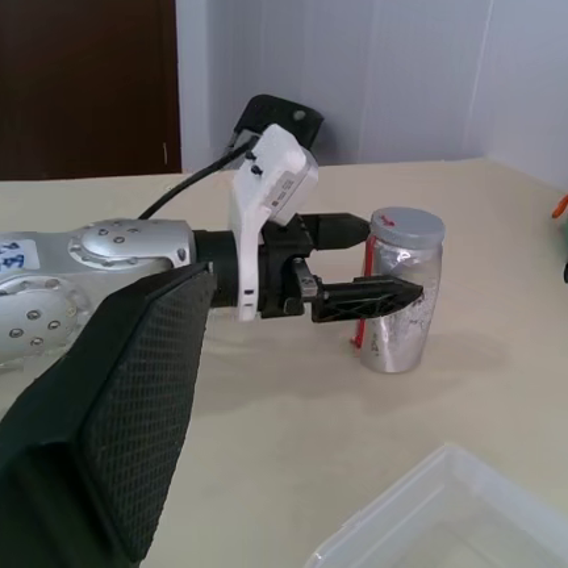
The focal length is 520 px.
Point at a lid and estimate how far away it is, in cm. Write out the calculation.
Location: (402, 226)
Opposite edges: (371, 222), (445, 233)
Span in the image = sqrt((445 - 371)^2 + (233 - 222)^2) = 75 px
True span ≈ 5.0 cm
Distance = focal length * true span / span in the image = 520 * 5.0 / 75 = 34.7 cm
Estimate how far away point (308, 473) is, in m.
0.291
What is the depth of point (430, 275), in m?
0.356
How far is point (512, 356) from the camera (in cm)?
42.6
